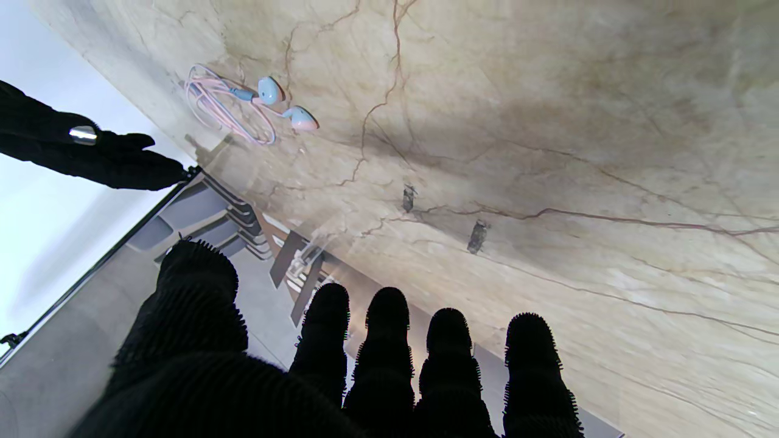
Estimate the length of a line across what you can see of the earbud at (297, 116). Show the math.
True span ≈ 2.1 cm
Opposite edges: (289, 108), (310, 129)
Span in the image = √((310 − 289)² + (129 − 108)²) = 30 px
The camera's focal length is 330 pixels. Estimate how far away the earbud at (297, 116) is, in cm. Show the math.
Depth = focal length × true span ÷ span in the image = 330 × 2.1 ÷ 30 = 23.1 cm
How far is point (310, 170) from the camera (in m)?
0.321
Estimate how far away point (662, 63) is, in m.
0.080
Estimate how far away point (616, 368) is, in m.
0.246
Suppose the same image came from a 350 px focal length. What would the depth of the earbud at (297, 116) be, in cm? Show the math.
Depth = focal length × true span ÷ span in the image = 350 × 2.1 ÷ 30 = 24.5 cm
